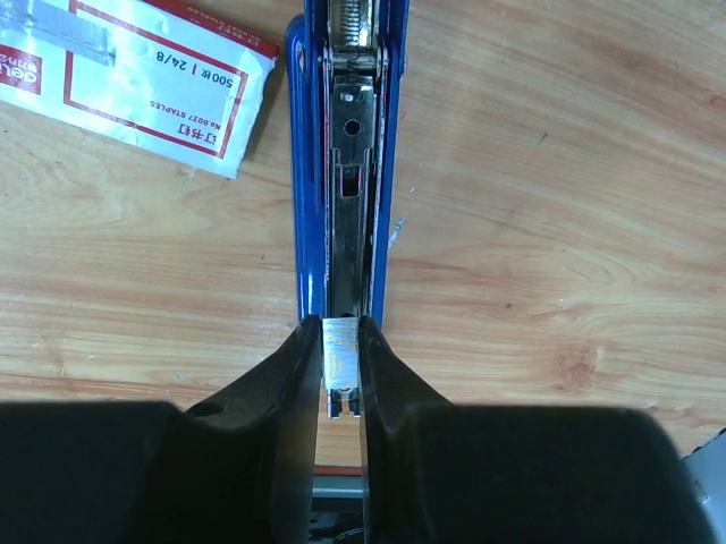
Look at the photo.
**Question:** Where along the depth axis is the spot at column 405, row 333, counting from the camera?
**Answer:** 20.9 cm.

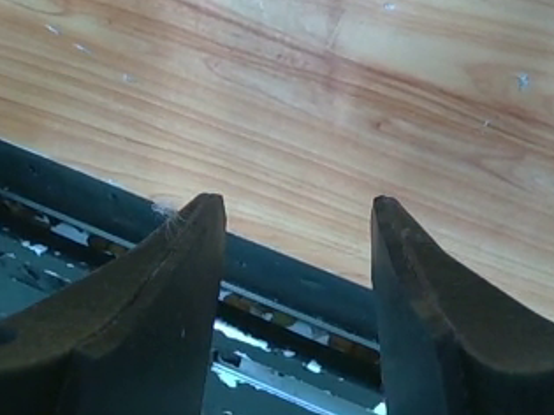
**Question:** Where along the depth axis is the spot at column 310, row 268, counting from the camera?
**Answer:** 23.7 cm.

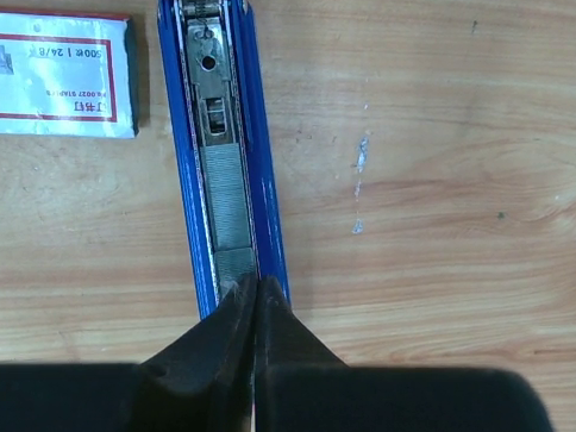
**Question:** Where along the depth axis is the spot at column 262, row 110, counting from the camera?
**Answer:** 15.0 cm.

